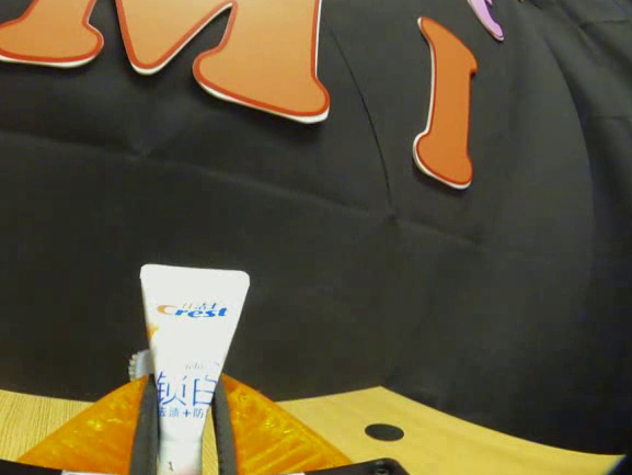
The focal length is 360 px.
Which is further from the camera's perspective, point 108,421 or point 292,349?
point 292,349

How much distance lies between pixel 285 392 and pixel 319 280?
0.653ft

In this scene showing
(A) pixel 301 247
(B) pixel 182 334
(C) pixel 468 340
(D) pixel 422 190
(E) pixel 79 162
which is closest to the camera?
(B) pixel 182 334

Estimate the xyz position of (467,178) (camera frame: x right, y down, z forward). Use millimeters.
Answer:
(299, -121, 622)

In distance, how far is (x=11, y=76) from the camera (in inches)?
8.55

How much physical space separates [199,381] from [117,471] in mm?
57

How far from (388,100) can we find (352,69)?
79 mm

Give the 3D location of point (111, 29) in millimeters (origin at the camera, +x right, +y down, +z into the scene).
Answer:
(-197, -265, 269)

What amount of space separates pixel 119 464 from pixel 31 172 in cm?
32.7

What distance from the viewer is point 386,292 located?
1.847ft

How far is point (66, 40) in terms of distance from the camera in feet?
0.79

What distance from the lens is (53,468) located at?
4.7cm

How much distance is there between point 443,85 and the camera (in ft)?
1.81

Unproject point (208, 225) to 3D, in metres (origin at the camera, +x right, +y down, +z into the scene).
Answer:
(-0.118, -0.015, 0.373)

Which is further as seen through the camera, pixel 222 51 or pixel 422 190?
pixel 422 190

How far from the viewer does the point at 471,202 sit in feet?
2.17

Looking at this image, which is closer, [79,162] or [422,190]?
[79,162]

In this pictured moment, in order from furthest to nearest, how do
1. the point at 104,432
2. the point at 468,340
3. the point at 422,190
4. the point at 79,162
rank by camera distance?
the point at 468,340 > the point at 422,190 > the point at 79,162 > the point at 104,432

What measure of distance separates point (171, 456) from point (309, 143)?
408mm

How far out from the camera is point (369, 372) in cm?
58.9

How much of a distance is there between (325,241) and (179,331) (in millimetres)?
358

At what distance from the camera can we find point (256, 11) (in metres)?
0.35

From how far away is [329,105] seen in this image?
0.44 m
